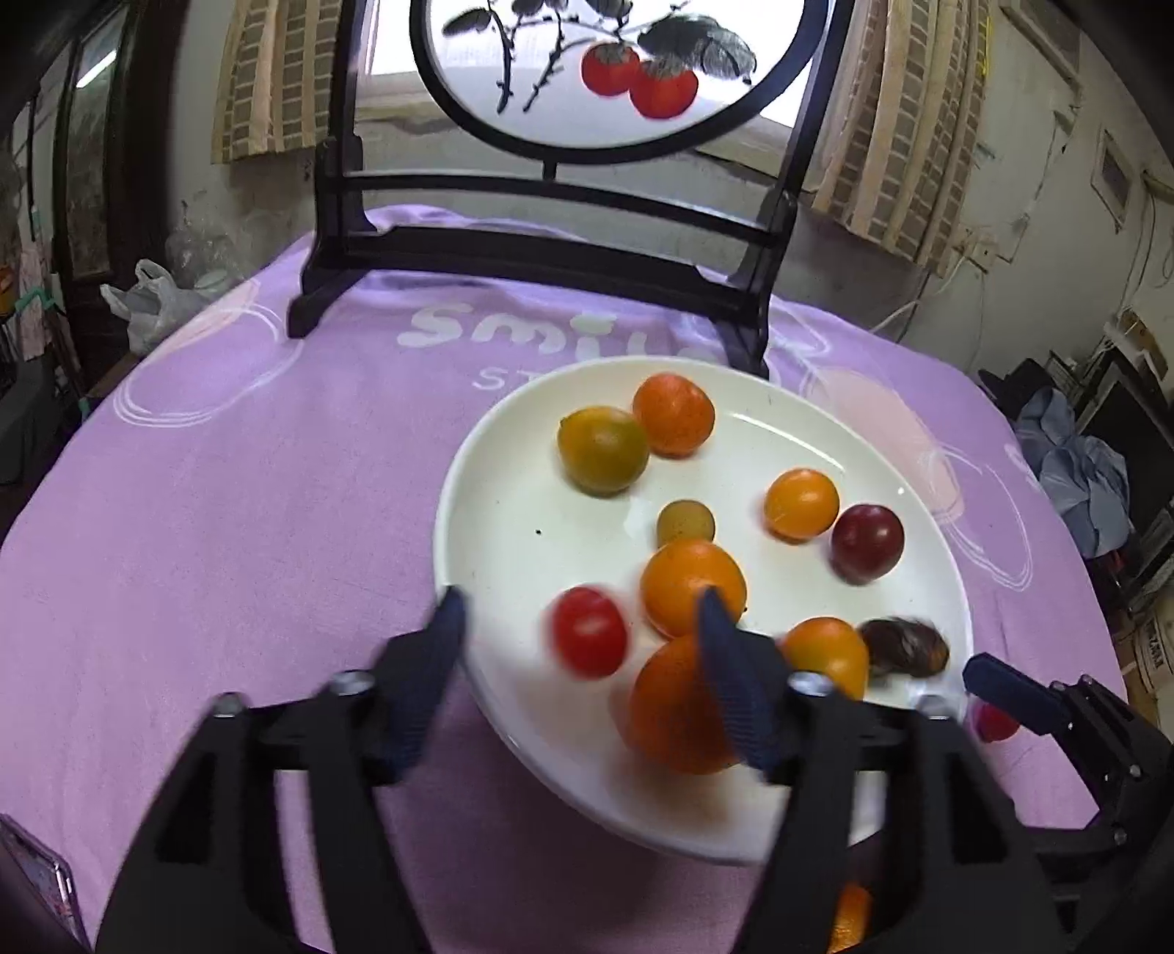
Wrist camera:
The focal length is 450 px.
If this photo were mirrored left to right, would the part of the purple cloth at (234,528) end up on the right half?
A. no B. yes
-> B.
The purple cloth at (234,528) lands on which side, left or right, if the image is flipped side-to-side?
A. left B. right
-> B.
